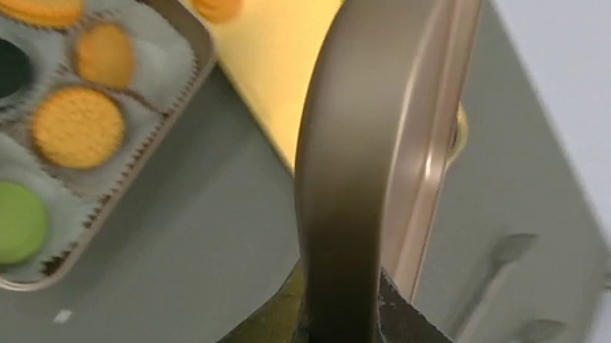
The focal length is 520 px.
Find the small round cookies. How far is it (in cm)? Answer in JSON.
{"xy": [76, 126], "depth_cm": 29.4}
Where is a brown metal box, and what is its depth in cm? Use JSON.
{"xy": [192, 40], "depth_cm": 33.8}
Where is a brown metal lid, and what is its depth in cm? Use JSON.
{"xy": [369, 135], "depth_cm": 7.1}
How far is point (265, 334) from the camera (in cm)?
8.7
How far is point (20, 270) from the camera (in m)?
0.272
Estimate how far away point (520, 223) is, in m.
0.653
